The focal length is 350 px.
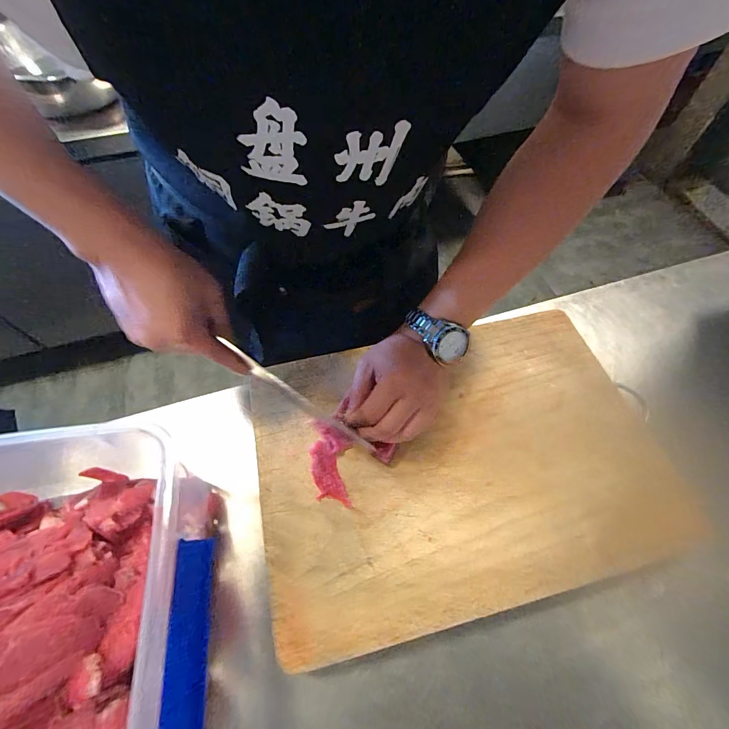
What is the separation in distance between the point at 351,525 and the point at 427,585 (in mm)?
83

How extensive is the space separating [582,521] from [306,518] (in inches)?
10.29

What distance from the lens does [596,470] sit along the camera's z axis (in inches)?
14.22

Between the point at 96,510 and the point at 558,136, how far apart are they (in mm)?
504

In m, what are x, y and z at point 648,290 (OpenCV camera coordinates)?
(0.412, -0.108, 0.510)

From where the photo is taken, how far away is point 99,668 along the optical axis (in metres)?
0.26

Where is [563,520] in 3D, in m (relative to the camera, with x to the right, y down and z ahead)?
(0.189, 0.149, 0.335)

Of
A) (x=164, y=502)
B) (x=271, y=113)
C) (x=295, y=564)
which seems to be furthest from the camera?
(x=295, y=564)

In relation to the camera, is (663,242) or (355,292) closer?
(355,292)

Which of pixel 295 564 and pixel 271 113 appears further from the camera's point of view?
pixel 295 564

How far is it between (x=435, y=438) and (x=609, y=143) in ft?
0.95

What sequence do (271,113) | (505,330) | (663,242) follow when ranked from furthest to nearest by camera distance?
1. (663,242)
2. (505,330)
3. (271,113)

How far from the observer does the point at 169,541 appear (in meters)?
0.25

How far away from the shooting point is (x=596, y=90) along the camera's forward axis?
240 mm

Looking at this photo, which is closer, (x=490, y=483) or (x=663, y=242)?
(x=490, y=483)

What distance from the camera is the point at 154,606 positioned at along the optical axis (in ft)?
0.73

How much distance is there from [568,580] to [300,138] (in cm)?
40.3

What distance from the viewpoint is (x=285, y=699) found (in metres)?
0.31

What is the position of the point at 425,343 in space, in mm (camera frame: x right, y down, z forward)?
(61, -21, 352)

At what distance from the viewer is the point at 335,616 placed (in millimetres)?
296

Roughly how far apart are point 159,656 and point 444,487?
10.06 inches

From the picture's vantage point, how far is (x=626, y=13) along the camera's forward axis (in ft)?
0.61

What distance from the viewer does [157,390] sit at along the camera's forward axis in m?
1.29
